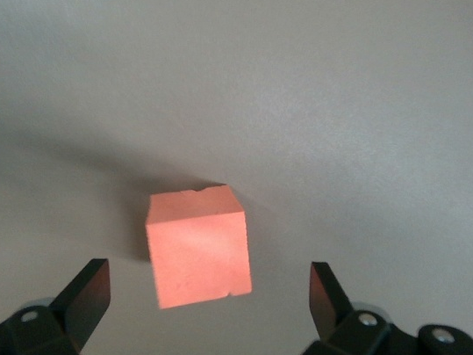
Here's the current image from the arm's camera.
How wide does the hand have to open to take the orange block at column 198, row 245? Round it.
6 cm

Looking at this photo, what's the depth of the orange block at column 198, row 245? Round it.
21 cm

